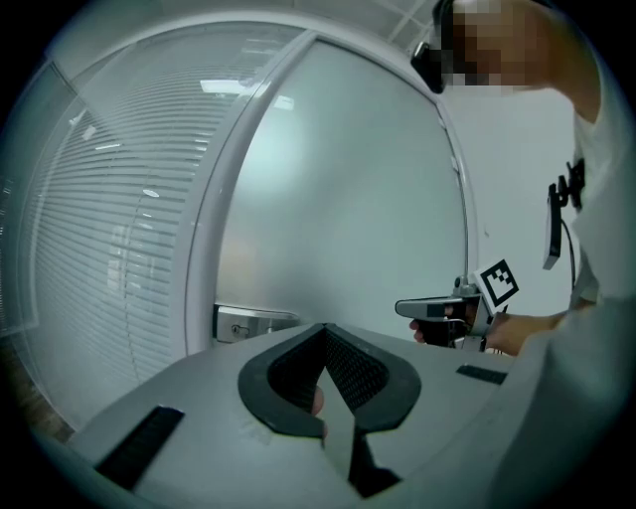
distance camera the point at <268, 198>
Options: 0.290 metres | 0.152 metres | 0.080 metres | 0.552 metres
0.290 metres
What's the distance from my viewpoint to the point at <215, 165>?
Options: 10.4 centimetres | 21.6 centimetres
21.6 centimetres
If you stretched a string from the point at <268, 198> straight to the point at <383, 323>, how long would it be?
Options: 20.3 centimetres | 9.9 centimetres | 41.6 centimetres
41.6 centimetres
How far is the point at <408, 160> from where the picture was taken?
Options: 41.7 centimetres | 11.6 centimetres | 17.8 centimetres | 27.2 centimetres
41.7 centimetres
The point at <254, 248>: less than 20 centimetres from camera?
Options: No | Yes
No
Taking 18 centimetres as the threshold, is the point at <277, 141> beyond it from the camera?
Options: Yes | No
Yes
